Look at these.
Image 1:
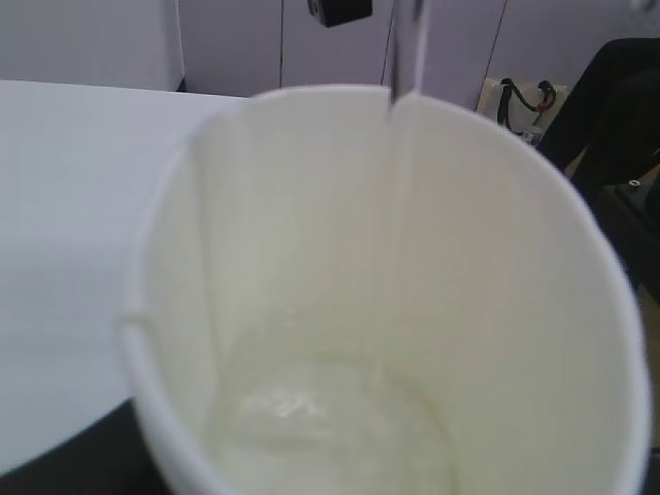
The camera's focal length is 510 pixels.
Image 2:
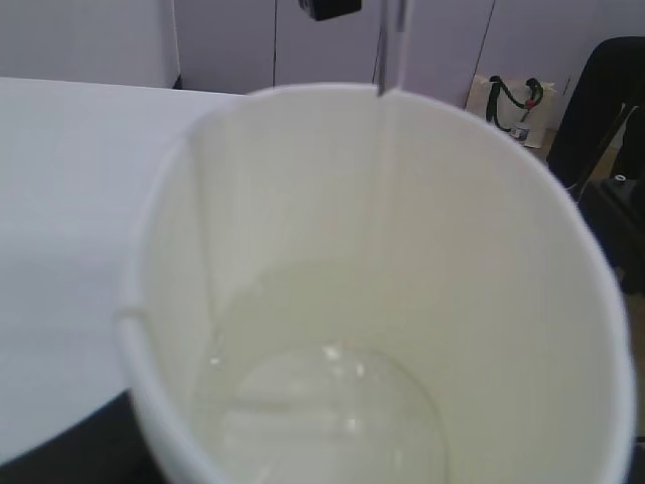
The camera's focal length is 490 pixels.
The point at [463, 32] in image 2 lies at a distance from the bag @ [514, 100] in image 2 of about 432 mm.
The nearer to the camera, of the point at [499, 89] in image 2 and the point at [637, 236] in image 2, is the point at [637, 236] in image 2.
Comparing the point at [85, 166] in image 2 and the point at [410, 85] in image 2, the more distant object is the point at [410, 85] in image 2.
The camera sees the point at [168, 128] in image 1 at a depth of 410 mm.
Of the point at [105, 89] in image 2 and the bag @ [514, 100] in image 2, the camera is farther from the bag @ [514, 100] in image 2.
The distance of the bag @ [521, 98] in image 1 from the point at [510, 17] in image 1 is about 375 mm.
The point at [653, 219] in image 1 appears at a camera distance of 300 mm.
